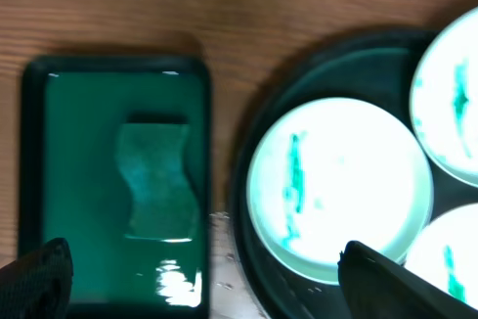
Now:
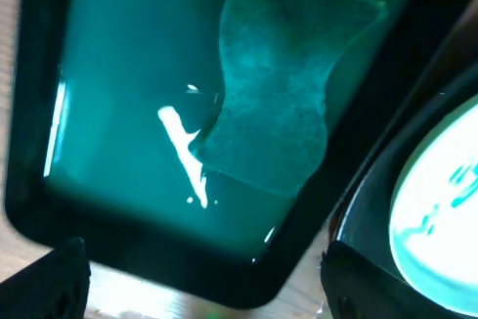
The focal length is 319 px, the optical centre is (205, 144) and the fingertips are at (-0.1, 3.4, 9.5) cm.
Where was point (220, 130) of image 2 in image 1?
[136, 214]
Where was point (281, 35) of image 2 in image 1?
[145, 154]
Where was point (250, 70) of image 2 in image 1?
[138, 176]
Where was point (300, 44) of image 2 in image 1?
[153, 154]
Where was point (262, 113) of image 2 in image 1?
[153, 197]
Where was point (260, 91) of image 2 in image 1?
[147, 185]
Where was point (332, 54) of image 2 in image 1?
[173, 153]
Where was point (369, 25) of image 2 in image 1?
[181, 135]
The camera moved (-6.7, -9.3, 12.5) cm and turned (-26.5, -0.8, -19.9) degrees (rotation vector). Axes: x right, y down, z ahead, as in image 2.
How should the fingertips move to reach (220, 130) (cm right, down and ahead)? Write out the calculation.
Match in image 1: (136, 214)
Lens distortion: small
Without the rotation = (136, 214) rotated by (26.5, 0.8, 19.9) degrees = (145, 39)
Shift in y = 39 - 130 = -91 px
Pixels from centre = 39 - 144 = -105 px
Depth = (focal length × move down - pixels from centre × move ahead) / shift = (319 × (-9.3) - (-105) × 12.5) / (-91) = (-2966.7 - (-1312.5)) / (-91) = -1654.2 / (-91) = 18.2 cm
Right of the camera = (x - centre x) × depth / focal length = (220 - 205) × 18.2 / 319 = 0.9 cm
Down from the camera = (y - centre y) × depth / focal length = (130 - 144) × 18.2 / 319 = -0.8 cm
From the fingertips = (right, down, depth) - fingertips = (0.9, -0.8, 18.2) - (-0.1, 3.4, 9.5) = (1.0, -4.2, 8.7) cm
Would closing now pinch that exact spot? no
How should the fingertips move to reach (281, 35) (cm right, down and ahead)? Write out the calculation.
Match in image 1: (145, 154)
Lens distortion: small
Without the rotation = (145, 154) rotated by (26.5, 0.8, 19.9) degrees = (171, -23)
Shift in x = 171 - 281 = -110 px
Pixels from centre = 171 - 205 = -34 px
Depth = (focal length × move right - pixels from centre × move ahead) / shift = (319 × (-6.7) - (-34) × 12.5) / (-110) = (-2137.3 - (-425)) / (-110) = -1712.3 / (-110) = 15.6 cm
Right of the camera = (x - centre x) × depth / focal length = (281 - 205) × 15.6 / 319 = 3.7 cm
Down from the camera = (y - centre y) × depth / focal length = (35 - 144) × 15.6 / 319 = -5.3 cm
From the fingertips = (right, down, depth) - fingertips = (3.7, -5.3, 15.6) - (-0.1, 3.4, 9.5) = (3.8, -8.7, 6.1) cm
Would closing now pinch that exact spot? no
